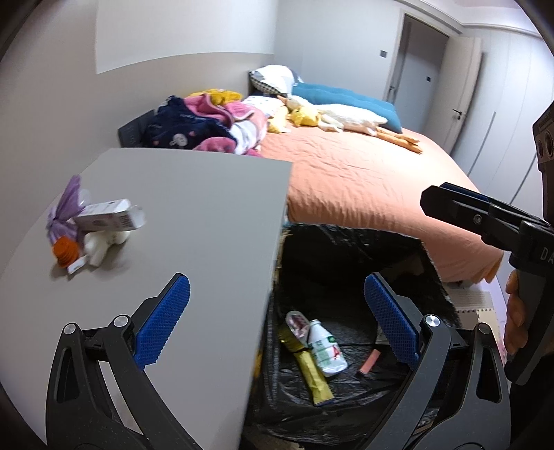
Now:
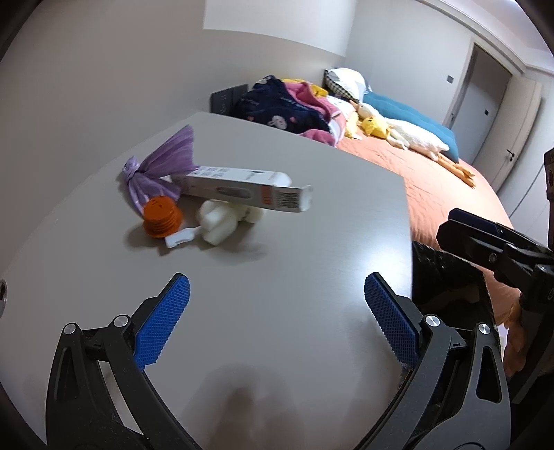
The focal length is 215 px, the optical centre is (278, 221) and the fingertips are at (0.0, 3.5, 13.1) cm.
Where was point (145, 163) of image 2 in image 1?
[57, 211]
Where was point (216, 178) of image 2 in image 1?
[89, 214]
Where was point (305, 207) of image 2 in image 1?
[140, 224]
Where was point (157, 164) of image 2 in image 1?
[62, 211]
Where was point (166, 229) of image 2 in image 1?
[67, 260]
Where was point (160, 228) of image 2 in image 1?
[63, 260]
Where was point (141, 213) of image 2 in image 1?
[53, 251]
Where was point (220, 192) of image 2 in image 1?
[95, 224]
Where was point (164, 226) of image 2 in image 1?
[65, 258]
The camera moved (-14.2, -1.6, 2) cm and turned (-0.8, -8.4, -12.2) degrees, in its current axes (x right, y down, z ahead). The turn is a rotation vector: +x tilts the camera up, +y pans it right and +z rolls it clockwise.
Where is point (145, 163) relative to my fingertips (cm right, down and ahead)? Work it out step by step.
Match in image 1: (57, 211)
Lens distortion: too large to triangulate
Estimated depth ≈ 23.1 cm
Right of the camera ≈ -17.1 cm
Down from the camera ≈ -7.4 cm
From the fingertips = (right, down, depth) − fingertips = (-17.1, -7.4, 23.1) − (0.0, 3.5, 13.1) = (-17.1, -10.9, 10.0) cm
Would the fingertips close on that exact spot? no
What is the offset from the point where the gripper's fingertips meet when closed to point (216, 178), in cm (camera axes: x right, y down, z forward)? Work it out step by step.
Match in image 1: (89, 214)
Lens distortion: too large to triangulate
Estimated depth ≈ 20.9 cm
Right of the camera ≈ -6.3 cm
Down from the camera ≈ -4.4 cm
From the fingertips = (right, down, depth) − fingertips = (-6.3, -4.4, 20.9) − (0.0, 3.5, 13.1) = (-6.3, -7.9, 7.8) cm
Would the fingertips close on that exact spot? no
